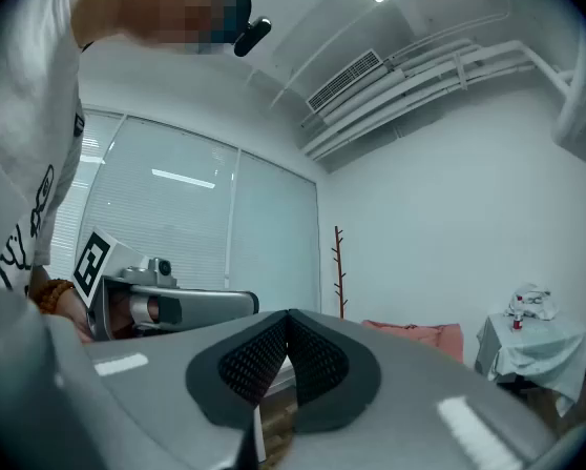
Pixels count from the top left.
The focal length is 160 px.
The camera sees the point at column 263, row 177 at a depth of 5 feet.
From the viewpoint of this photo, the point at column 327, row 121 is 5 feet away.
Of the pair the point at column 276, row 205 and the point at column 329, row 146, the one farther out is the point at column 329, row 146.
